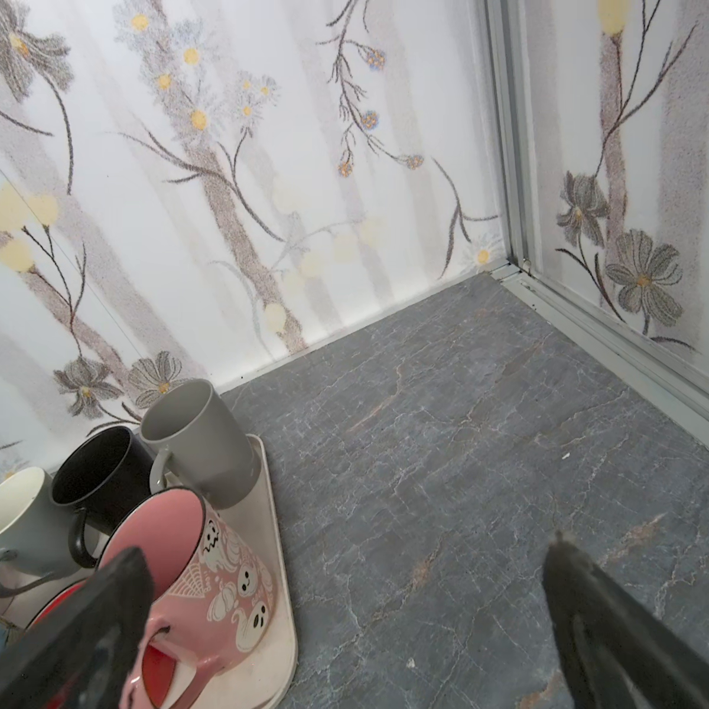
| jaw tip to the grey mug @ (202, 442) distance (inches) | 13 |
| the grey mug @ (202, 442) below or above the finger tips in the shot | above |
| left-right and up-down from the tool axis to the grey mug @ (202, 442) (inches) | left 5 / down 7 |
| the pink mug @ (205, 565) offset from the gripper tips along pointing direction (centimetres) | 12 |
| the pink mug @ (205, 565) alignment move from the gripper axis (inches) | left 4 / down 7 |
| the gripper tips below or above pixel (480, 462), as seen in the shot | below |
